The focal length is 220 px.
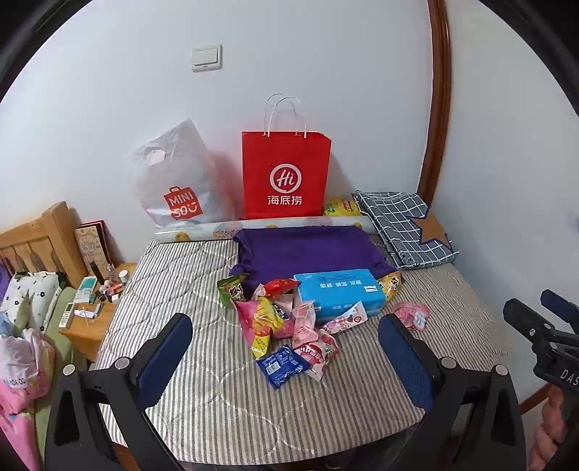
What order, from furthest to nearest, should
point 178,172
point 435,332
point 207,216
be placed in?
1. point 207,216
2. point 178,172
3. point 435,332

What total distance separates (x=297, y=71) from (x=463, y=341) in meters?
0.807

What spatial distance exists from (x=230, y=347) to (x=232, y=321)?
0.187 feet

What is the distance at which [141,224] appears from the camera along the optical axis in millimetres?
690

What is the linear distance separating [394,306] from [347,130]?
0.551m

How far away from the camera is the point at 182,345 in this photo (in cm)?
9.2

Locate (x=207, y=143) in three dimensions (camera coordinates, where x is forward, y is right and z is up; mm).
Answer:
(586, -236, 324)

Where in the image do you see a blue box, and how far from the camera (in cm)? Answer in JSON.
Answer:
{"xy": [340, 290], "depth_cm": 37.1}

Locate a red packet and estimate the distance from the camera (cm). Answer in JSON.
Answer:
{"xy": [279, 286], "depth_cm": 36.0}

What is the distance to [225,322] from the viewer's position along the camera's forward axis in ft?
1.238

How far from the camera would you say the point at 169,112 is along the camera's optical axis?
500mm

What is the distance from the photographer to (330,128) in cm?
61.2

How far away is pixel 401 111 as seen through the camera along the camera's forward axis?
588mm

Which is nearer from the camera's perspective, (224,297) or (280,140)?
(224,297)

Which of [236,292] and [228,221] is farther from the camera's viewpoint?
[228,221]

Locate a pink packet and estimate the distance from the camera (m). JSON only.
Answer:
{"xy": [318, 353], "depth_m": 0.304}

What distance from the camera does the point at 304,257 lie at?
539mm

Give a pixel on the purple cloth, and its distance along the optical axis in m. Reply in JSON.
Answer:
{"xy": [308, 250], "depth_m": 0.562}

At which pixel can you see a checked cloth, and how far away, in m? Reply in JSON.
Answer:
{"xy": [405, 228], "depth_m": 0.610}

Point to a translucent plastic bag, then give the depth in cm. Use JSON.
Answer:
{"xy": [174, 181], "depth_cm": 48.8}

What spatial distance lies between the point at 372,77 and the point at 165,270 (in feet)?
2.733

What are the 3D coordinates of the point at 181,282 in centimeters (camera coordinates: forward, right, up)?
(45.4, -23.2, -6.9)

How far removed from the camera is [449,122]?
0.549 metres
